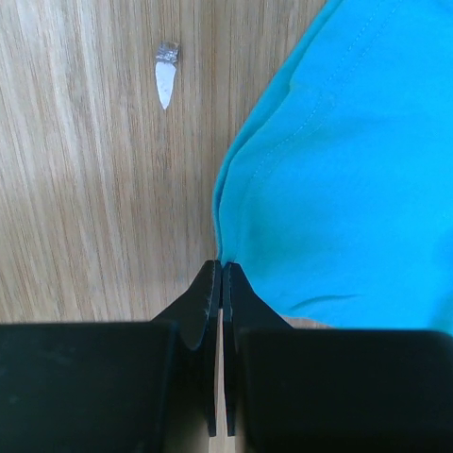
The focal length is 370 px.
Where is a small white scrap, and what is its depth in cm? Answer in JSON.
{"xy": [167, 52], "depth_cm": 12.7}
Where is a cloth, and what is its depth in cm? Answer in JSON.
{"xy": [371, 208], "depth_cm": 16.2}
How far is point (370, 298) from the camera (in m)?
0.185
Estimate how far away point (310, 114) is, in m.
0.142
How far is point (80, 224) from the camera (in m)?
0.150
